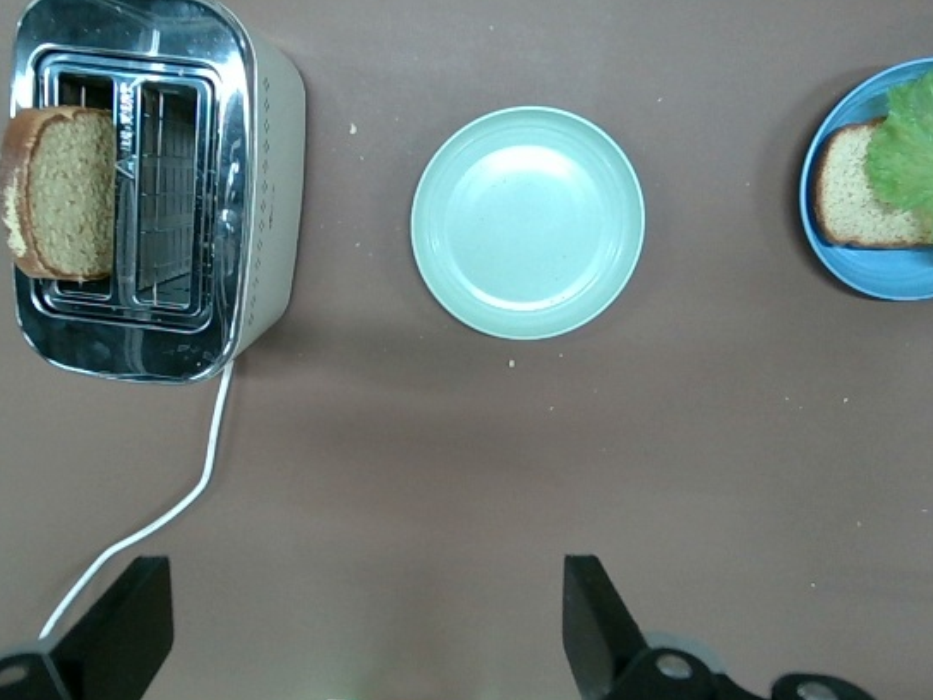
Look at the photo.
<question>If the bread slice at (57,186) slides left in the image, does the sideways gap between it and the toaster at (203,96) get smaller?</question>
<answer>no</answer>
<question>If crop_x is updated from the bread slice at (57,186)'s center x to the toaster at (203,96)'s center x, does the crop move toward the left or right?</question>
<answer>right</answer>
